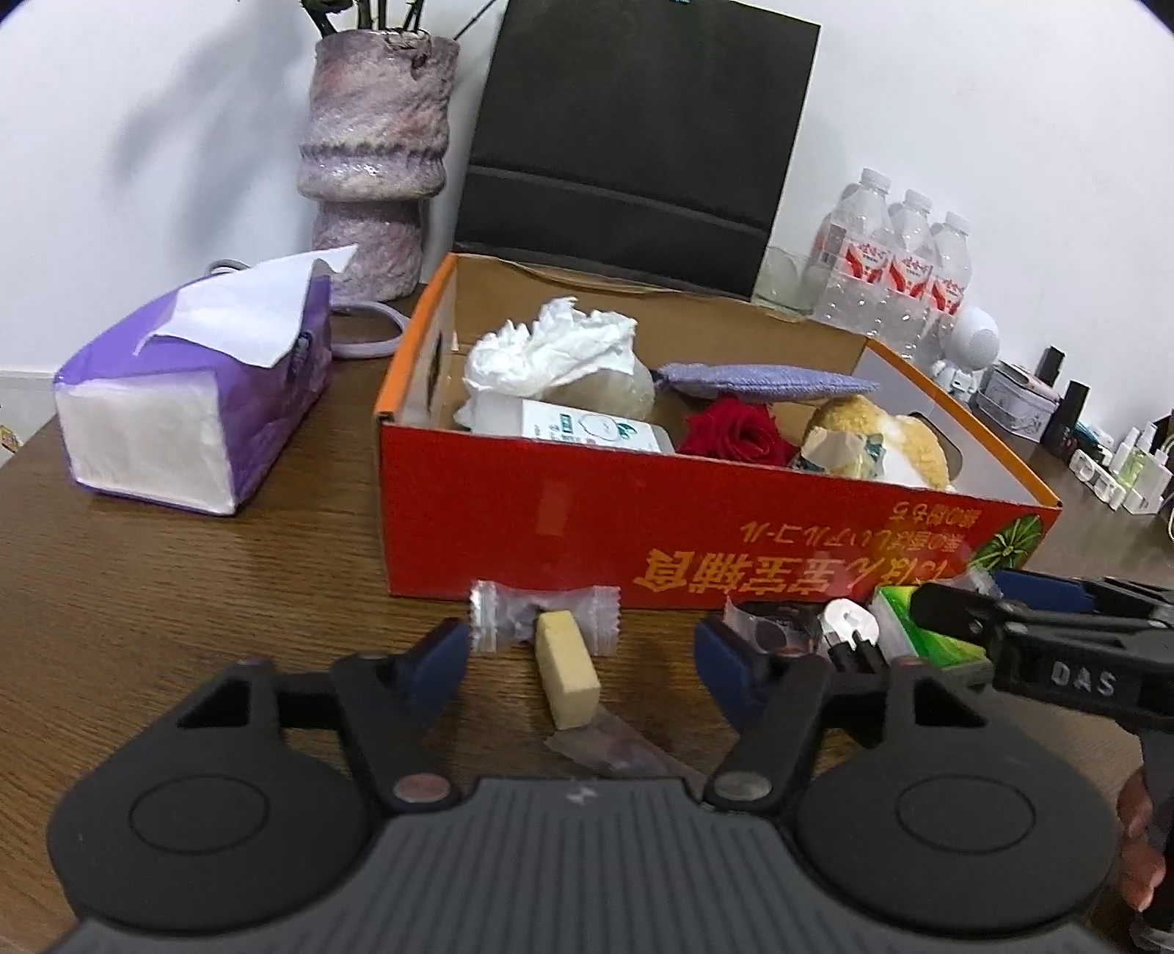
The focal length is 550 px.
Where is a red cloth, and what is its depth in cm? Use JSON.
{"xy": [731, 428], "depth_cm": 24.8}
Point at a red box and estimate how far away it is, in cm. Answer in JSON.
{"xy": [515, 511], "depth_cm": 16.6}
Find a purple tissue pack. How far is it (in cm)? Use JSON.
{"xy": [173, 422], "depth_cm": 16.6}
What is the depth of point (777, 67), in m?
0.322
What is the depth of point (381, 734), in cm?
7.1
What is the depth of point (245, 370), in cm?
17.7
